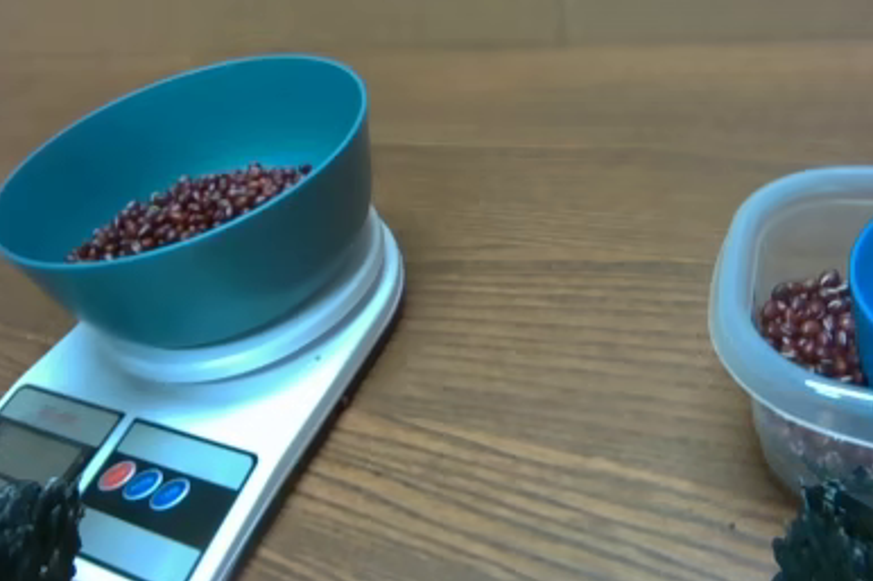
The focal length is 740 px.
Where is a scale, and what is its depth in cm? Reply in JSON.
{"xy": [179, 428], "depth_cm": 29.7}
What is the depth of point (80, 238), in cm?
35.0
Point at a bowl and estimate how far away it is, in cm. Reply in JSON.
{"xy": [270, 109], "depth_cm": 38.5}
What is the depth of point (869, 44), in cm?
48.5
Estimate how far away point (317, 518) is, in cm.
27.7
